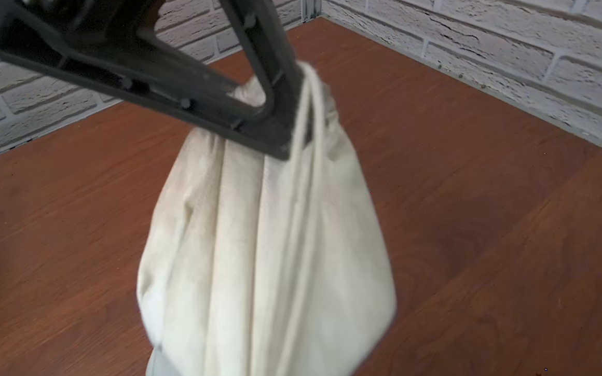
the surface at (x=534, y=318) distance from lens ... 35.6 centimeters.
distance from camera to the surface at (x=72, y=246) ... 38.5 centimeters.
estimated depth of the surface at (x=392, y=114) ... 53.1 centimeters.
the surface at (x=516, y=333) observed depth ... 34.6 centimeters.
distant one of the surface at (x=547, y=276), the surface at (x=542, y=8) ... The surface at (x=542, y=8).
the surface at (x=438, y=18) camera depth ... 59.6 centimeters.
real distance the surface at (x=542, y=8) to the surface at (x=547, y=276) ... 32.0 centimeters.
